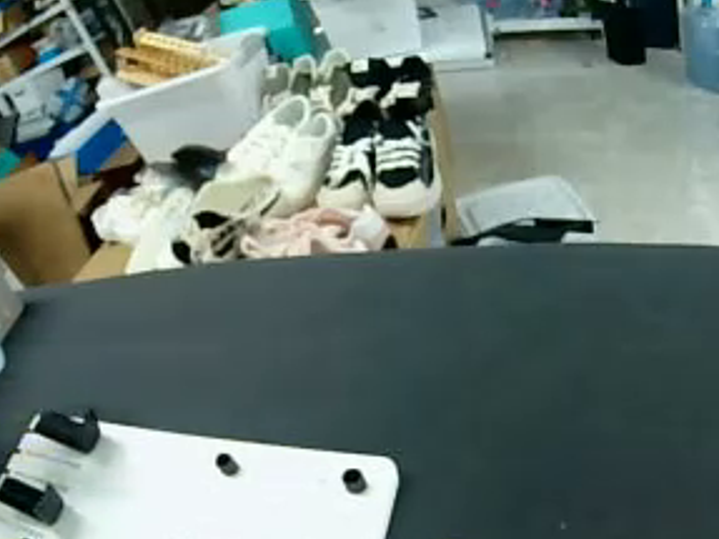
Query: Find the depth of the spot at pixel (467, 304). Round it. Tell me briefly.
Result: It's about 37 cm away.
Query: farther from camera: the spot at pixel (43, 189) or the spot at pixel (174, 83)? Tell me briefly.
Result: The spot at pixel (43, 189) is the more distant one.
Query: Of the spot at pixel (367, 282) and the spot at pixel (469, 144), which is a longer way from the camera? Tell me briefly.
Result: Looks like the spot at pixel (469, 144).
